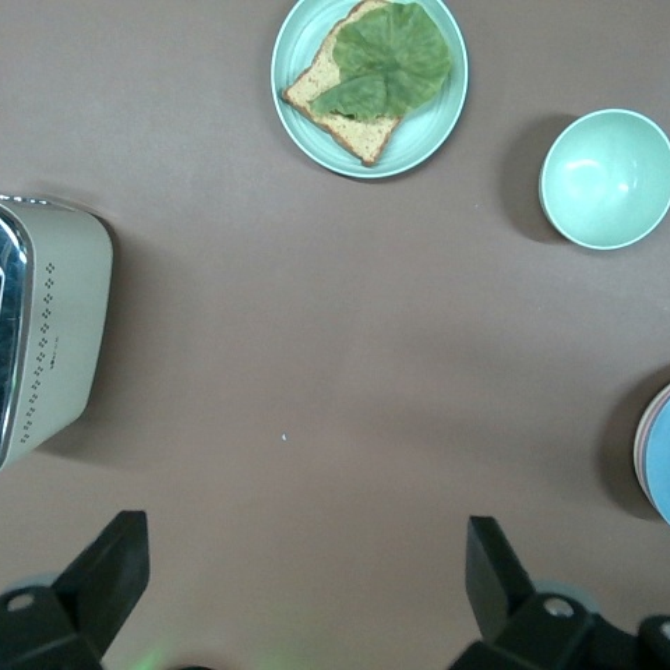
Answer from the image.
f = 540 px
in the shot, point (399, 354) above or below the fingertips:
above
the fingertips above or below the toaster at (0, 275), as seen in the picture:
below
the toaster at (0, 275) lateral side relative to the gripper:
left
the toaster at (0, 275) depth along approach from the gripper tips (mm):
271
